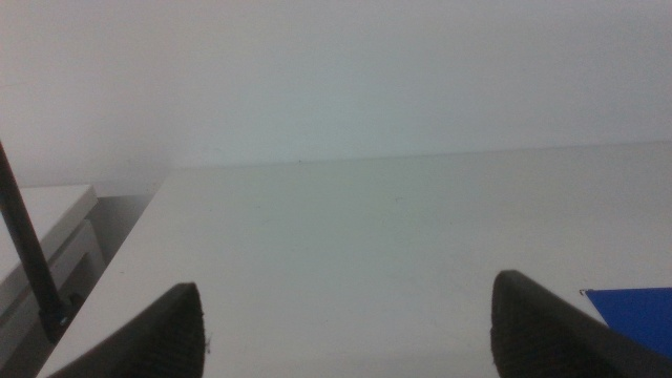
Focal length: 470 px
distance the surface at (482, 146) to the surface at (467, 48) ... 13.6cm
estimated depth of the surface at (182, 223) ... 52.9cm
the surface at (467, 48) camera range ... 59.9cm
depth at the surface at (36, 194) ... 61.3cm
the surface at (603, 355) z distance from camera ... 7.7cm
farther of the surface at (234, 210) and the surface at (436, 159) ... the surface at (436, 159)
